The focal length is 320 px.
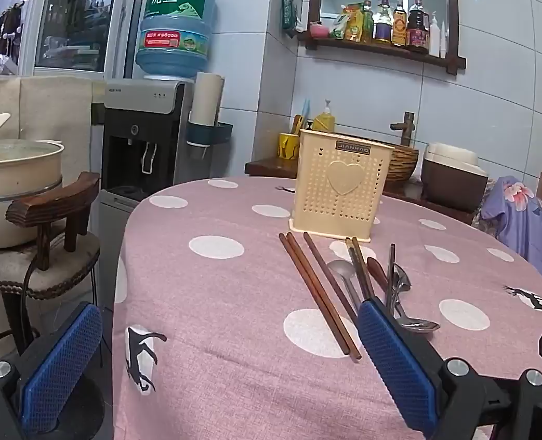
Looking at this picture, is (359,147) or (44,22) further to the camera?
(44,22)

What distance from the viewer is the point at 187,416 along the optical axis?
0.567 feet

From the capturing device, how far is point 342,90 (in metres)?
1.331

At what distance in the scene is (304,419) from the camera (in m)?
0.177

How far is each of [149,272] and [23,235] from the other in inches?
13.43

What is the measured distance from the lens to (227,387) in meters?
0.192

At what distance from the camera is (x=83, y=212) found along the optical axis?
562 mm

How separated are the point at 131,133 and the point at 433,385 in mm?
1068

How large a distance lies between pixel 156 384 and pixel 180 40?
1.003m

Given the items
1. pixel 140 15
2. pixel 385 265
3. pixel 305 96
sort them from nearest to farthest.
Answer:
pixel 385 265, pixel 140 15, pixel 305 96

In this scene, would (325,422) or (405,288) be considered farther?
(405,288)

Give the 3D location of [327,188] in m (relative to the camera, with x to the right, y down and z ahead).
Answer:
(0.084, -0.045, 0.466)

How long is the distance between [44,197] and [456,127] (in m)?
1.473

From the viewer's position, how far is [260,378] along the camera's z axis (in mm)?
202

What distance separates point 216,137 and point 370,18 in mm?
877

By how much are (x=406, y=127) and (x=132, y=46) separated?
114.4 cm

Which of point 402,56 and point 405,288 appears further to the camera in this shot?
point 402,56

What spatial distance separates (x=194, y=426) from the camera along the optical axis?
16.7 centimetres

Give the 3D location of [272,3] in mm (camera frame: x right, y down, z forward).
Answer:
(31, -788, 976)

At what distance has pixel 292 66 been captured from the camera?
1.331 metres

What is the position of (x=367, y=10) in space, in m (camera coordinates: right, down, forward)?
(0.447, -0.890, 1.119)

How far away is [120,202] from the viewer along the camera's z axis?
102.2 centimetres

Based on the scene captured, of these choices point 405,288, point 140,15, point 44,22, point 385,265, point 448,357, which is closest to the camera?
point 448,357
